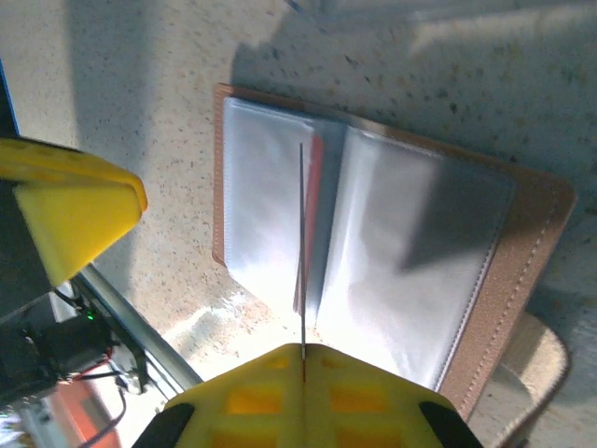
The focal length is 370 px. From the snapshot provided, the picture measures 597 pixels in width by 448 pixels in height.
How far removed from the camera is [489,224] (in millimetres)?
104

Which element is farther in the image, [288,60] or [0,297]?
[288,60]

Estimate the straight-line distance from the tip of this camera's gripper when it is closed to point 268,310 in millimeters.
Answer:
123

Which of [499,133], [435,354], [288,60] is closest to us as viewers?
[499,133]

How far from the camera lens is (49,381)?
39.4 cm

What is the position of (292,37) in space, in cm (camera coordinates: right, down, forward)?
(-0.3, -7.8, 14.9)

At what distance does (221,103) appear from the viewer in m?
0.184

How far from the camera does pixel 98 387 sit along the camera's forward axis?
2.074 feet

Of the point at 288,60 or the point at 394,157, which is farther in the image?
the point at 288,60

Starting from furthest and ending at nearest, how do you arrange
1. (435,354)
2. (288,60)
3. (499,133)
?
(288,60) → (435,354) → (499,133)

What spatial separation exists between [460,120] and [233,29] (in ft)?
0.381

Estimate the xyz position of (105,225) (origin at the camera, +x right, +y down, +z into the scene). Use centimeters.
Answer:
(-7.0, -0.1, 13.0)

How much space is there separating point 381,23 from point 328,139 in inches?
1.65

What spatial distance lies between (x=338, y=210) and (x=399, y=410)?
3.49 inches

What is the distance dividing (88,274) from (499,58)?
0.509 meters

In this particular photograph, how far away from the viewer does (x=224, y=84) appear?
0.184 m

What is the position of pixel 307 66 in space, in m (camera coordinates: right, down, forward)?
(0.003, -0.066, 0.148)

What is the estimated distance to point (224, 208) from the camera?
195 mm

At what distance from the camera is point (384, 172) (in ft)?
0.405

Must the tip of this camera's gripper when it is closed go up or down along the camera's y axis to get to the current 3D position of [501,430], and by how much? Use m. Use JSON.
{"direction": "down", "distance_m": 0.040}

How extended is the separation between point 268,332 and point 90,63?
0.256 metres

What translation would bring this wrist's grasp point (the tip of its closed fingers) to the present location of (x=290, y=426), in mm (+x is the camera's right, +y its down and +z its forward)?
(-3, -4, -37)

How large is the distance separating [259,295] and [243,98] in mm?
98

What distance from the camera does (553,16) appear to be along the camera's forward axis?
0.301 feet

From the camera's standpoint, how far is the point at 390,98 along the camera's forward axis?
5.03 inches

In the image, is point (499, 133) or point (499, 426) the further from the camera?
point (499, 426)

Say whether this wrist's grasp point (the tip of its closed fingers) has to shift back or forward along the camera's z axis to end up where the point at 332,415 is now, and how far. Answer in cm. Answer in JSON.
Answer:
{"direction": "back", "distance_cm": 3.4}
